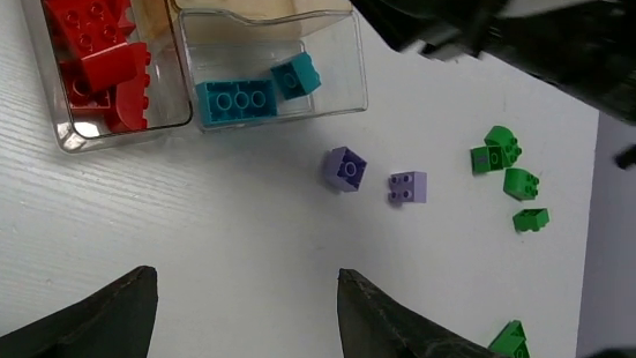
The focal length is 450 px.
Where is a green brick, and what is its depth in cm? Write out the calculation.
Position in the image: (519, 183)
Edge pixels: (519, 200), (523, 170)
Apparent size = √((523 − 519)² + (200 − 170)²) = 30 px
Physical size ≈ 4.0 cm
Distance = focal length × physical size ÷ apparent size = 450 × 4.0 ÷ 30 = 60.0 cm
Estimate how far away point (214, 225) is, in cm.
37.6
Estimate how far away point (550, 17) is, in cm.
21.3
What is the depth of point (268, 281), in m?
0.40
